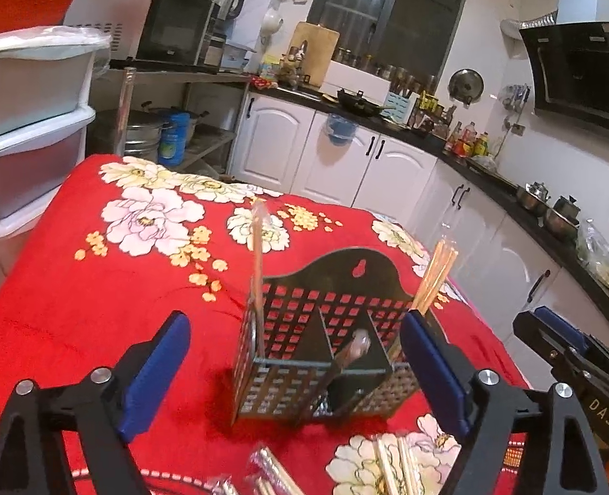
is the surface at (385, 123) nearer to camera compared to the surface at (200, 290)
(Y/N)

N

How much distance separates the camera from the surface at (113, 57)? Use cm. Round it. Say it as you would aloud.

fifty-one centimetres

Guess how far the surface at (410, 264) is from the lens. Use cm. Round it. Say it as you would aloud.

fifty-nine centimetres

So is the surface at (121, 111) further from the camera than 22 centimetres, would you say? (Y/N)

Y

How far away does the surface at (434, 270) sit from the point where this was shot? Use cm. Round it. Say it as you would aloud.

twenty-seven centimetres

